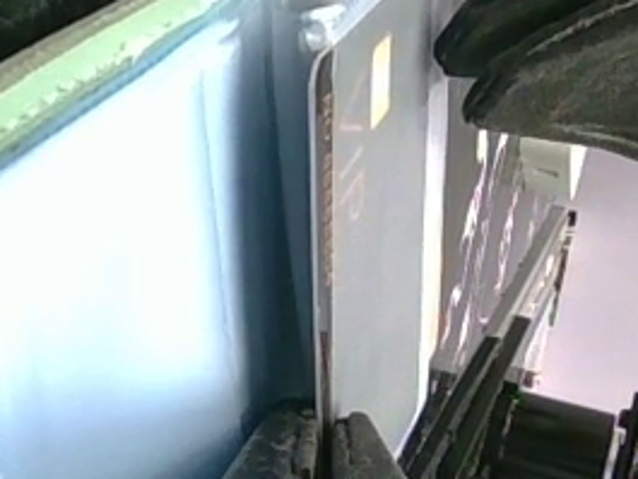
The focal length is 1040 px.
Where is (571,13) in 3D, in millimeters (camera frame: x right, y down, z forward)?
(40, -35, 166)

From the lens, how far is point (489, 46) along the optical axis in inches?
6.51

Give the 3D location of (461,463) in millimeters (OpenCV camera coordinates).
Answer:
(63, 99, 452)

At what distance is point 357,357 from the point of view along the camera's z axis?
14.8 cm

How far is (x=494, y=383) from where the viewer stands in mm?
507

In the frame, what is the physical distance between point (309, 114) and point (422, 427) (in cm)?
28.4

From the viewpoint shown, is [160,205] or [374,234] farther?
[374,234]

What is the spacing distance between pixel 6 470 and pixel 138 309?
0.075 feet

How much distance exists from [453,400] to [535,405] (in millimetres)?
71

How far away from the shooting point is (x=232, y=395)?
127 millimetres

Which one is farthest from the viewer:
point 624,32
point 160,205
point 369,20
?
point 624,32

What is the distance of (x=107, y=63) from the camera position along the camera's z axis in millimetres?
97

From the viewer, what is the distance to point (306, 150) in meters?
0.122

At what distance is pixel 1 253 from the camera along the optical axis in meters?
0.081

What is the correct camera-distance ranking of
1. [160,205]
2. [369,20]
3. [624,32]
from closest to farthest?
[160,205] < [369,20] < [624,32]

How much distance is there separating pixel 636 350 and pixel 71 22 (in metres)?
0.744

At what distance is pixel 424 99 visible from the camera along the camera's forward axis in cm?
17.2

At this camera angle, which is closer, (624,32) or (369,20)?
(369,20)

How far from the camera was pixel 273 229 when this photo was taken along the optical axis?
130 mm

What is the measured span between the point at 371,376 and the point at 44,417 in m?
0.076

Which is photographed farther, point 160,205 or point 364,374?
point 364,374

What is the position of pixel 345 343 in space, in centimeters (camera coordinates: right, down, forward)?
(0.4, 1.4, 14.1)

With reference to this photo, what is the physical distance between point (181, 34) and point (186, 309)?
2.9 cm
